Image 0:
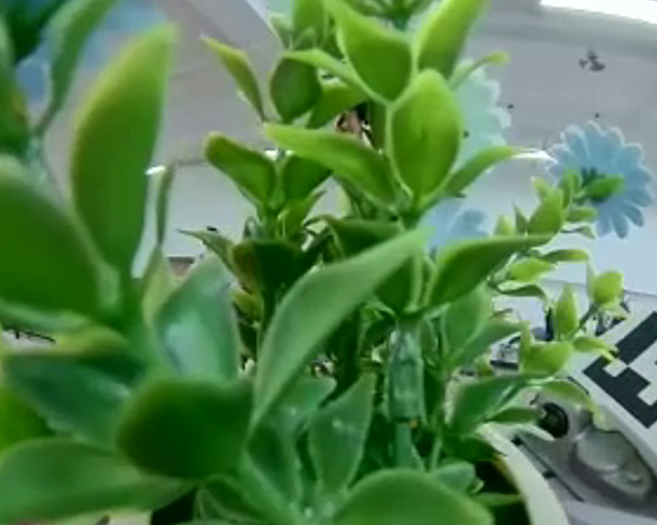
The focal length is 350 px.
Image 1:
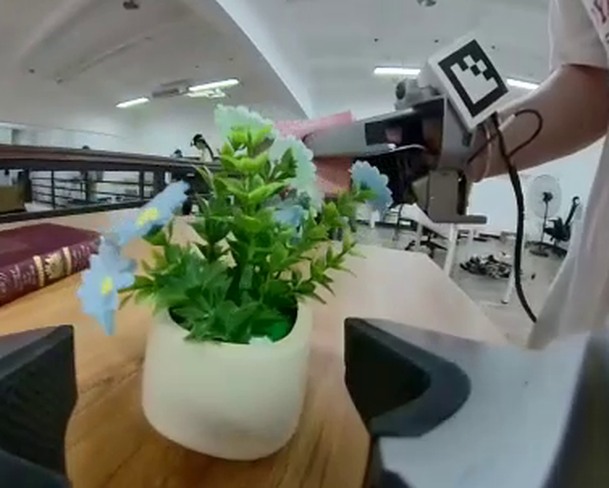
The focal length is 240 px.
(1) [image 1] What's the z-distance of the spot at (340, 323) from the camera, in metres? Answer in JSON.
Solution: {"result_m": 0.27}
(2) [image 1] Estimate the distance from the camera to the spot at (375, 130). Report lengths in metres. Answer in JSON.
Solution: {"result_m": 0.20}
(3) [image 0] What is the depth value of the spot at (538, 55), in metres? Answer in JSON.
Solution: {"result_m": 2.89}
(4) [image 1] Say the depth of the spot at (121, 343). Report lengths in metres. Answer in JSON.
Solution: {"result_m": 0.17}
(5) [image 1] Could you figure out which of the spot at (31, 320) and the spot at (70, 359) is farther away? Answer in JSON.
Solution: {"result": "spot at (31, 320)"}
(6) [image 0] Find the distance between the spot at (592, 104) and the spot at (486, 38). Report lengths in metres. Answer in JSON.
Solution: {"result_m": 1.57}
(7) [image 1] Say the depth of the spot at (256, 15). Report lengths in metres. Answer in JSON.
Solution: {"result_m": 1.66}
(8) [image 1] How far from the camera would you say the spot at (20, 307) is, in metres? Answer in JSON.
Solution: {"result_m": 0.14}
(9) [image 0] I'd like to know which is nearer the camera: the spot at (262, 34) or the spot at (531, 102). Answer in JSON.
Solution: {"result": "spot at (262, 34)"}
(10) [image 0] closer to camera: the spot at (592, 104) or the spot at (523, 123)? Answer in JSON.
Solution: {"result": "spot at (592, 104)"}
